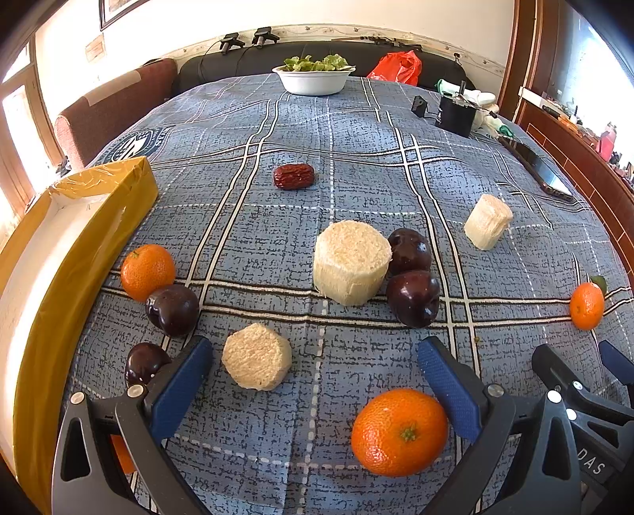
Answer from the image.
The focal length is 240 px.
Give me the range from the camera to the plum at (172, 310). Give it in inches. 4.0
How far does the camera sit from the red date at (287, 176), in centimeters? 17.1
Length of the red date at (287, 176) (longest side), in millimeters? 31
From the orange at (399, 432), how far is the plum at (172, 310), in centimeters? 11.0
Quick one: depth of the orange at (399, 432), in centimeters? 6.6
